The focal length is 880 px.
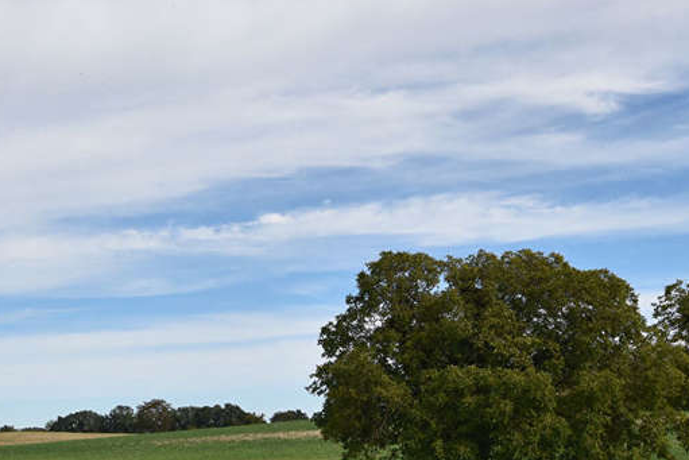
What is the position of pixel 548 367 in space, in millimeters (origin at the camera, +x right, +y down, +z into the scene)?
(8487, 5983, 39186)

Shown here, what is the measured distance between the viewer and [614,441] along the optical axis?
38819 mm

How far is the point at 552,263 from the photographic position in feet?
133

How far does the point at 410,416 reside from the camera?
37.9 meters

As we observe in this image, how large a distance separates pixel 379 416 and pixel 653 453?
39.1 feet

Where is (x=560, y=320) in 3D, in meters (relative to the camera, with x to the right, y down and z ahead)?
(9.22, 4.08, 40.43)

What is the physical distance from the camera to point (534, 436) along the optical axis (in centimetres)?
3594

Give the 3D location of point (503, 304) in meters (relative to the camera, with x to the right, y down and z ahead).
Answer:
(6.74, 3.34, 39.90)

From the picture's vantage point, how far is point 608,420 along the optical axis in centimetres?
3835

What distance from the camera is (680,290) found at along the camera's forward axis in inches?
1993

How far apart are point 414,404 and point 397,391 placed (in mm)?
1017

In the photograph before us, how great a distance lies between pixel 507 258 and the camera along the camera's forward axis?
40976 millimetres

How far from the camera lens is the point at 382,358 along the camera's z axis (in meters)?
40.2

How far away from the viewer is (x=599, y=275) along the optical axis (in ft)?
132
